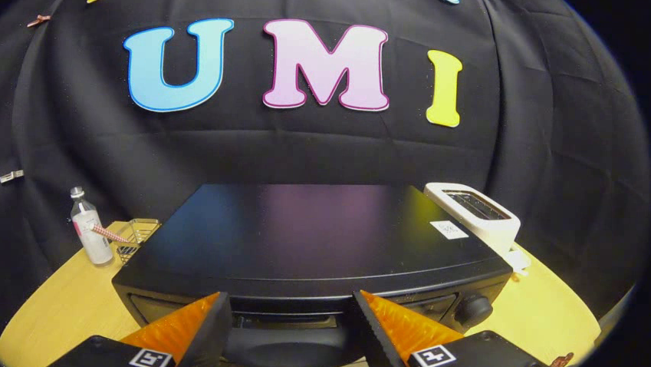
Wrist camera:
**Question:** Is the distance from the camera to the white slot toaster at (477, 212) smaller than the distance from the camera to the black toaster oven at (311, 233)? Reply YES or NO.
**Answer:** NO

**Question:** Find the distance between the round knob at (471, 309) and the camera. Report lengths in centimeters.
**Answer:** about 15.9 centimeters

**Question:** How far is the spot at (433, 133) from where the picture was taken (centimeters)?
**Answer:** about 78.2 centimeters

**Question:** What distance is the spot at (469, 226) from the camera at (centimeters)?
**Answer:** about 33.9 centimeters

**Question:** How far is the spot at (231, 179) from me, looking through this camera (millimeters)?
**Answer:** about 657 millimeters

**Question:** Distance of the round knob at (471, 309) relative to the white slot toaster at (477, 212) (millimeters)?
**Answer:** about 259 millimeters

